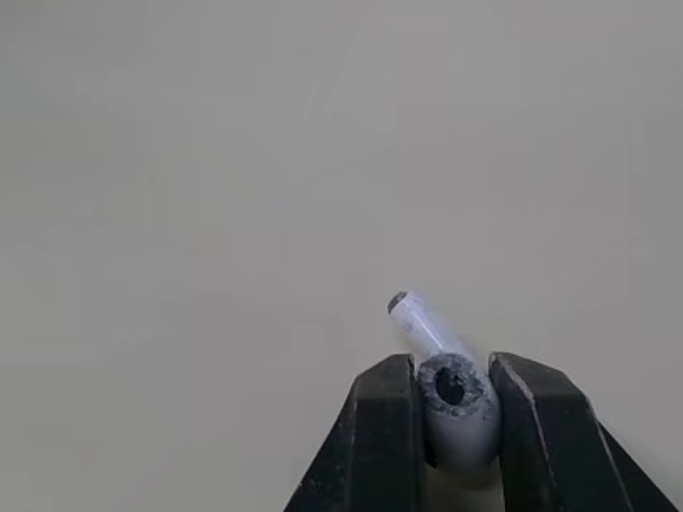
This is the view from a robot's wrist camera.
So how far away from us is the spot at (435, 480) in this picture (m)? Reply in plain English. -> In this image, the depth of the spot at (435, 480) is roughly 0.091 meters.
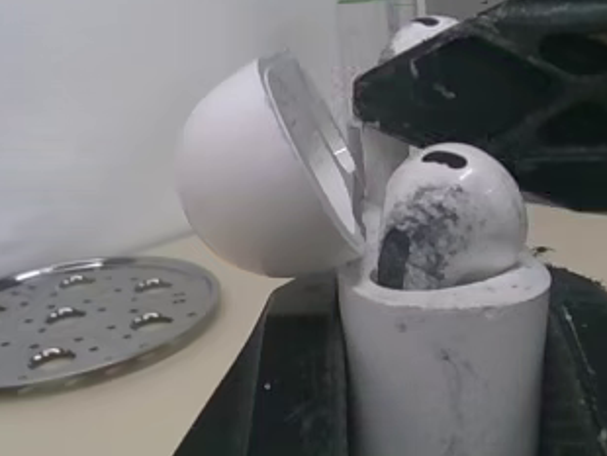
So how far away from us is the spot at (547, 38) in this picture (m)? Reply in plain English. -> In this image, the depth of the spot at (547, 38) is roughly 0.077 meters.
